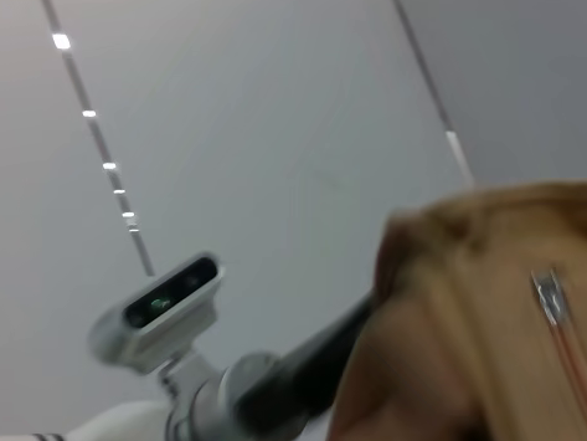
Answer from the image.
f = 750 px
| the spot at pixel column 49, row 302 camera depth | 785 mm |
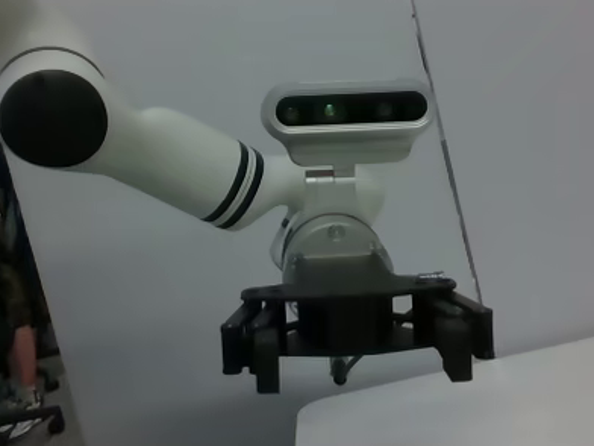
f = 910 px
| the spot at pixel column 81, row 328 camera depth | 860 mm |
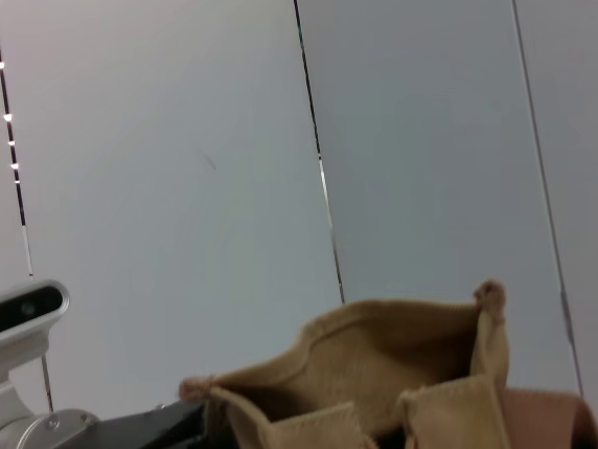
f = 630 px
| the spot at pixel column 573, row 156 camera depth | 528 mm |
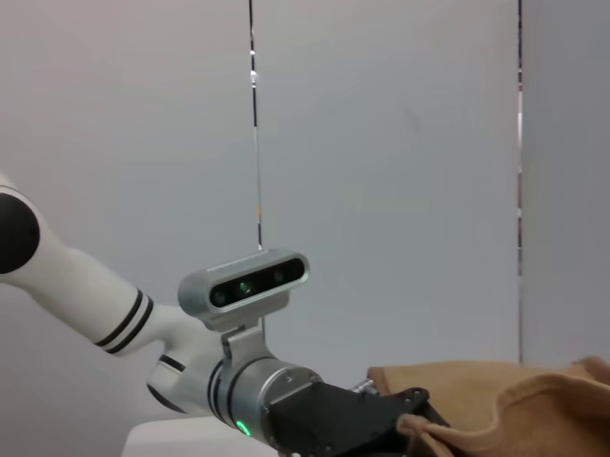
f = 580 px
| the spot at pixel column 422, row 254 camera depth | 858 mm |
